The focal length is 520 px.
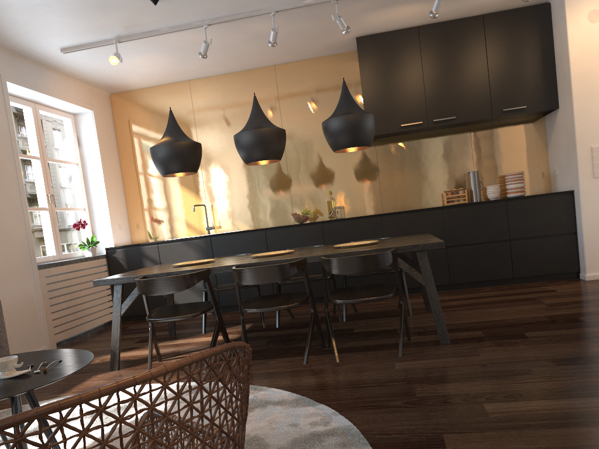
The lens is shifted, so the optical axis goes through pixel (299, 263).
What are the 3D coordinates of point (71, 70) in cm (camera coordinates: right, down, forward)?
(-241, -204, 546)

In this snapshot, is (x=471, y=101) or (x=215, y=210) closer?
(x=471, y=101)

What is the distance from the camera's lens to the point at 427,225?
5.37 metres

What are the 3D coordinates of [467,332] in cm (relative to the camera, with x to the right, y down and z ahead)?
(118, 49, 364)

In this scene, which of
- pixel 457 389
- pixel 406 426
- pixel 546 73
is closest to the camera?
pixel 406 426

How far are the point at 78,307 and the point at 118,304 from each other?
180 centimetres

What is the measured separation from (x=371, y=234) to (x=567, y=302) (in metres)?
2.00

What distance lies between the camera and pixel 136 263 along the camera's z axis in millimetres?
5918

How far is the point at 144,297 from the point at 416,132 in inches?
148

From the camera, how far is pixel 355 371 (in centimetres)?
306

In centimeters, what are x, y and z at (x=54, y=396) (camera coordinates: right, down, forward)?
(-158, 86, 334)

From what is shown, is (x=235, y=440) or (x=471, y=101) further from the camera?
(x=471, y=101)

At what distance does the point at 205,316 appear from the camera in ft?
15.8

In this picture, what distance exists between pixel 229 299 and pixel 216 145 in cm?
195

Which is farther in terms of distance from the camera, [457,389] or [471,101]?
[471,101]

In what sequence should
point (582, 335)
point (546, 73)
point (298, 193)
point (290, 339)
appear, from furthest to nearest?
point (298, 193), point (546, 73), point (290, 339), point (582, 335)

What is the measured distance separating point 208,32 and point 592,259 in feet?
14.0

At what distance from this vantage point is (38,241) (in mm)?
46043

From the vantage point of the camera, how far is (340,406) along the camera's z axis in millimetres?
2536

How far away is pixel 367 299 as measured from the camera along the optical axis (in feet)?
10.6

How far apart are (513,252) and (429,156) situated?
149 cm

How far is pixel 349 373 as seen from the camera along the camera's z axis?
3.03 metres

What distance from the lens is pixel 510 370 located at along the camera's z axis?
9.00ft
